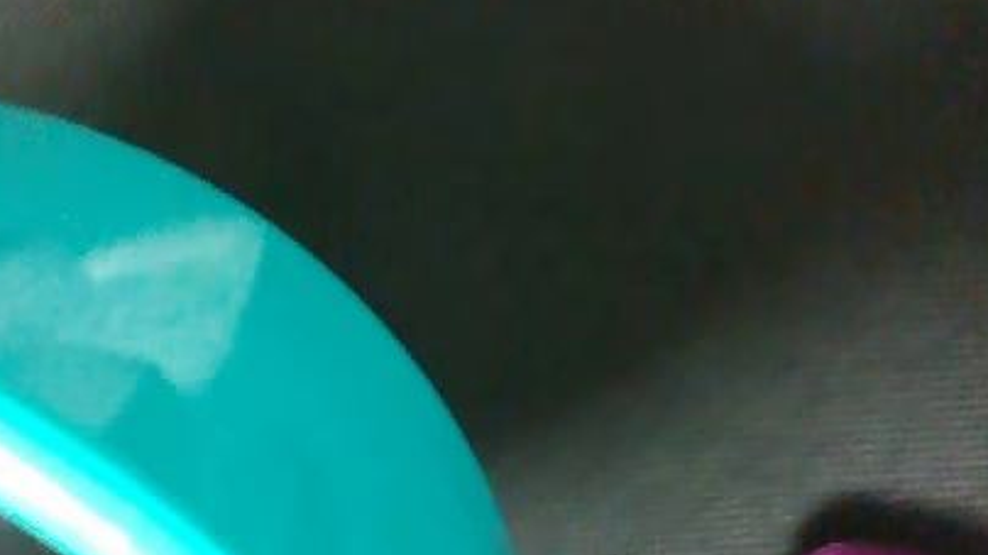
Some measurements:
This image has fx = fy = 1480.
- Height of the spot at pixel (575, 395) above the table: 0mm
